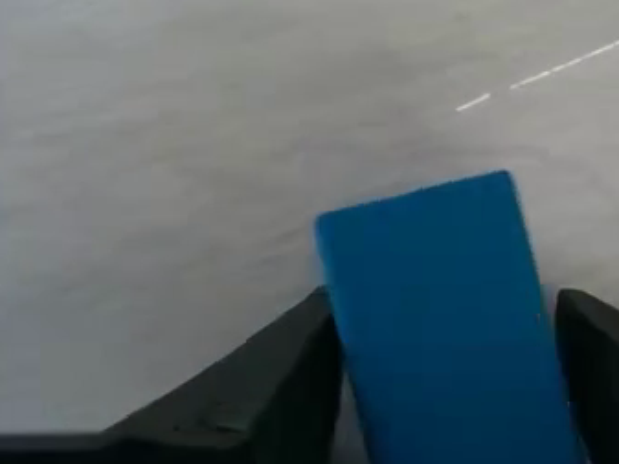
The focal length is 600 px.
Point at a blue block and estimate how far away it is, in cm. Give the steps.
Position in the image: (476, 457)
Edges: (356, 398), (556, 348)
Size in the image = sqrt((556 - 356)**2 + (398 - 348)**2) = 206 px
Real size ~ 2.9 cm
Distance = focal length * real size / size in the image = 600 * 2.9 / 206 = 8.4 cm
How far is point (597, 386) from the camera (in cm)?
8.7
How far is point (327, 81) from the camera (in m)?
0.111
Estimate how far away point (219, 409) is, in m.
0.063
